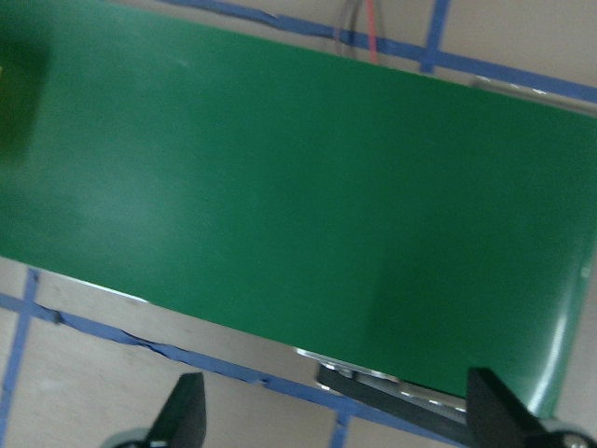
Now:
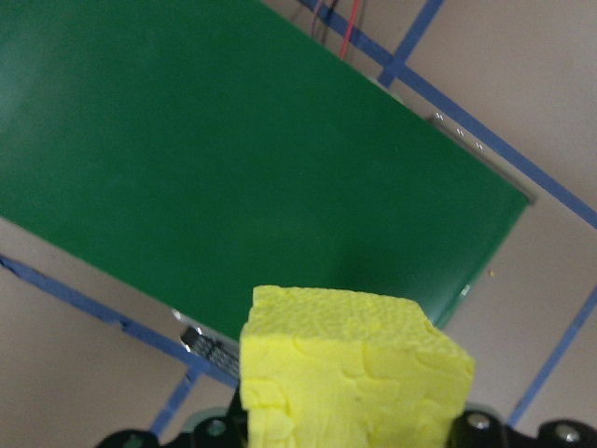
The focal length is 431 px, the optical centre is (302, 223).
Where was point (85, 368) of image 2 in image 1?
[243, 431]
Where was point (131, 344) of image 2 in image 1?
[276, 398]
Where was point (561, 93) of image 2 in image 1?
out of view
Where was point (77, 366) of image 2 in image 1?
[236, 430]
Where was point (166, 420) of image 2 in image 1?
out of view
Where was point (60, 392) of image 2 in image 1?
out of view
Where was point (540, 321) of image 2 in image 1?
out of view
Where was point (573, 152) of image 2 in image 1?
out of view
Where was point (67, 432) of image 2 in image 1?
out of view
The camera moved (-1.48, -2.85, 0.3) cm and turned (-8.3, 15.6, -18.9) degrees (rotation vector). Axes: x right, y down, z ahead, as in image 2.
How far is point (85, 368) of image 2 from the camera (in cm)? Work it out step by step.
In image 1: (243, 431)
Lens distortion: small
With the camera's turn undone = (243, 431) rotated by (8.3, -15.6, 18.9) degrees = (65, 325)
Parallax in y = 325 − 368 = -43 px
Pixels from centre = 325 − 223 = 102 px
Depth = (focal length × move down − pixels from centre × move ahead) ÷ parallax = (431 × (-2.85) − 102 × 0.3) ÷ (-43) = (-1228.35 − 30.6) ÷ (-43) = -1258.95 ÷ (-43) = 29.3 cm
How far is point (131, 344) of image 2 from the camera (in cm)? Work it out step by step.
In image 1: (276, 398)
Lens distortion: small
With the camera's turn undone = (276, 398) rotated by (8.3, -15.6, 18.9) degrees = (111, 302)
Parallax in y = 302 − 344 = -42 px
Pixels from centre = 302 − 223 = 79 px
Depth = (focal length × move down − pixels from centre × move ahead) ÷ parallax = (431 × (-2.85) − 79 × 0.3) ÷ (-42) = (-1228.35 − 23.7) ÷ (-42) = -1252.05 ÷ (-42) = 29.8 cm
